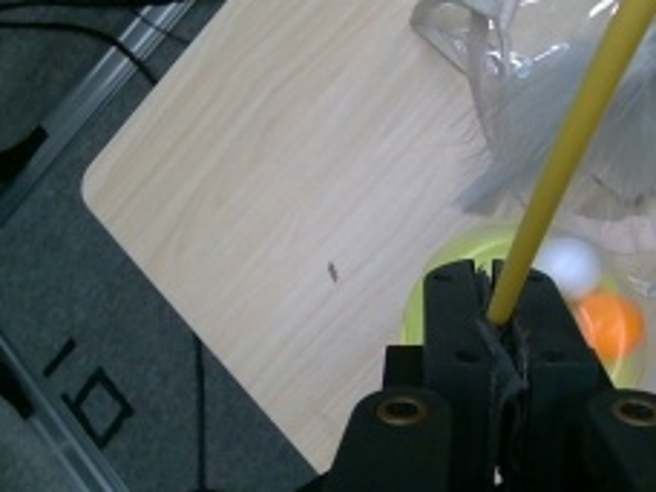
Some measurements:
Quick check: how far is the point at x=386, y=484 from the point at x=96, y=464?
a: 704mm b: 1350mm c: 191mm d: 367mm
b
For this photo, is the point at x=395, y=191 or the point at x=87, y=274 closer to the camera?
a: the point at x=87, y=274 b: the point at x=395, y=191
b
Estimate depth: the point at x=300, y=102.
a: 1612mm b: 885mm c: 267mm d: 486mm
d
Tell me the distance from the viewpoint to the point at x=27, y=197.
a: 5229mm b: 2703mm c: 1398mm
c
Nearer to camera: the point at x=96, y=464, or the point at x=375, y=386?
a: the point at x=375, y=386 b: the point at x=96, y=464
a
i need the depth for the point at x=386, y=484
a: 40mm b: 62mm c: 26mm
b
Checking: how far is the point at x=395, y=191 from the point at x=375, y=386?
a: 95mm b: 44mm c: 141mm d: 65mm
c
